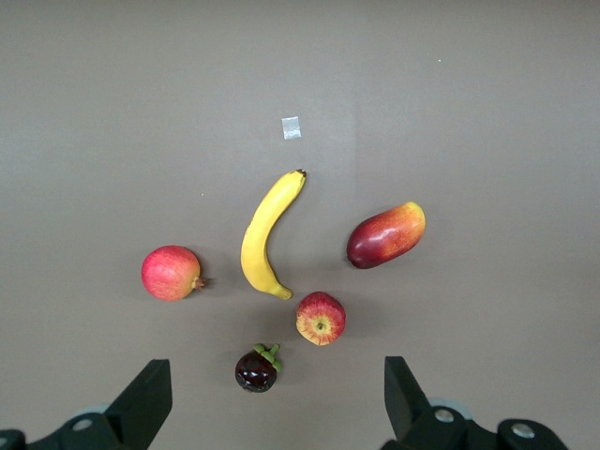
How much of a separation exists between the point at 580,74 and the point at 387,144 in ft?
0.929

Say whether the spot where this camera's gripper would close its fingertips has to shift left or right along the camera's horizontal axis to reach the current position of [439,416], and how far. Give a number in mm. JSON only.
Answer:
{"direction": "right", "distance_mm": 50}

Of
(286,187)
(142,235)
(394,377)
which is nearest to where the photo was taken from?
(394,377)

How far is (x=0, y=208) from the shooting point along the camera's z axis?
543 millimetres

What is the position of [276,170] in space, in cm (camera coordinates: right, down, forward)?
(-3.9, -8.6, 52.8)

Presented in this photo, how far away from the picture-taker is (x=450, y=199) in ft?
1.731

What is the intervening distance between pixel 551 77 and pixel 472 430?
1.873ft

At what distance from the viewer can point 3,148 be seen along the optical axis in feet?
1.748

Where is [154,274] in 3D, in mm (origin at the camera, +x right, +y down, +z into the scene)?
(-197, 60, 479)

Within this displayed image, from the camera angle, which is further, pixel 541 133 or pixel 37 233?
pixel 37 233

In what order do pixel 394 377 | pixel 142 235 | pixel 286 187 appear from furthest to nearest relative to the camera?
pixel 142 235, pixel 286 187, pixel 394 377

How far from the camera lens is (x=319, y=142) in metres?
0.522

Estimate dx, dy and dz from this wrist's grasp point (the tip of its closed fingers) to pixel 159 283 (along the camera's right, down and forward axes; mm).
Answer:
(-180, 10, 317)

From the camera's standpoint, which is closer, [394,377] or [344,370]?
[394,377]

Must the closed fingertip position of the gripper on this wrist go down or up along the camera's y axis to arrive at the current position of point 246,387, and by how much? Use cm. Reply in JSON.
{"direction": "down", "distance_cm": 16.4}

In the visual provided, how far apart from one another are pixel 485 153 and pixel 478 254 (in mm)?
148

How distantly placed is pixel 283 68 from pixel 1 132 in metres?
0.425

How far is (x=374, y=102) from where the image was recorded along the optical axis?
0.514 metres

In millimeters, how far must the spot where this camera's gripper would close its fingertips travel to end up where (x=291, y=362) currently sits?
424

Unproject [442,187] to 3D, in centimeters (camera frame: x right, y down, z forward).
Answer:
(20.2, -6.0, 52.6)

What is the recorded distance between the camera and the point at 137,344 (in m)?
0.565

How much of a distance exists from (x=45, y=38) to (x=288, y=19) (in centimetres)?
34.7

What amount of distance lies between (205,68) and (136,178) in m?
0.188

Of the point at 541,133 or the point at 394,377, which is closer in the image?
the point at 394,377

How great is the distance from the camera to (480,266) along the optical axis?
0.538 m

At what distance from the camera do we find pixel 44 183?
0.538 m

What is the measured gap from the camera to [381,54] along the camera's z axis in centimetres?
50.6
